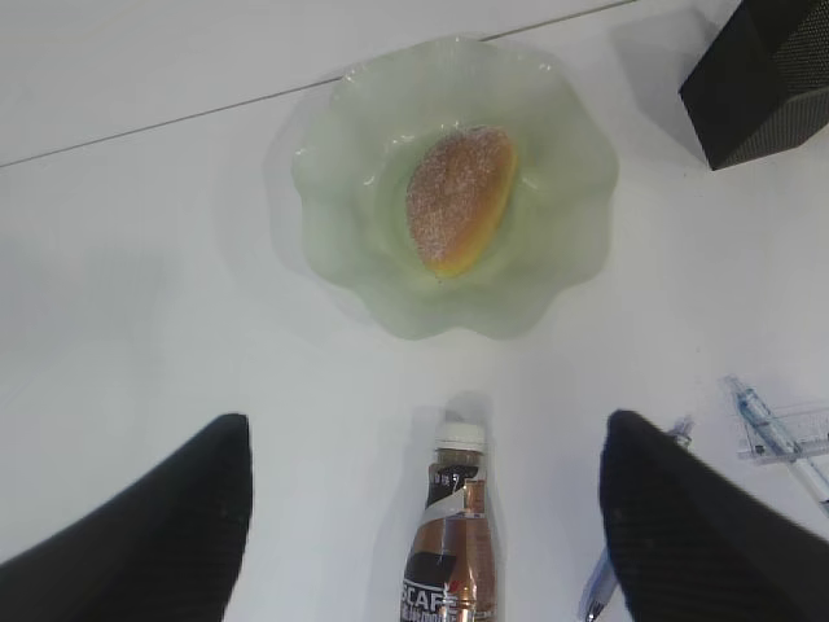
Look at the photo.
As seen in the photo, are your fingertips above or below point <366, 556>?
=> above
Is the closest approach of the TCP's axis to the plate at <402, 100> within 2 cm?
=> no
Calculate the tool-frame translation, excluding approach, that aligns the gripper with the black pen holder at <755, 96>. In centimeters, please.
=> right by 21.2 cm, up by 4.1 cm
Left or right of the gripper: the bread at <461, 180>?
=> right
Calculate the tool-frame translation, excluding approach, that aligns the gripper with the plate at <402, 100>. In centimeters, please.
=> left by 1.5 cm, up by 3.5 cm
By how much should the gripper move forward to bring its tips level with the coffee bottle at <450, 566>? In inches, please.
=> 7.5 in
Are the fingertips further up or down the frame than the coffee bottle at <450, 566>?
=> up
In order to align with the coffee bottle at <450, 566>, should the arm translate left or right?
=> right
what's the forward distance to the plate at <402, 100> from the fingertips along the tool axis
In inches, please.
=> 15.0 in
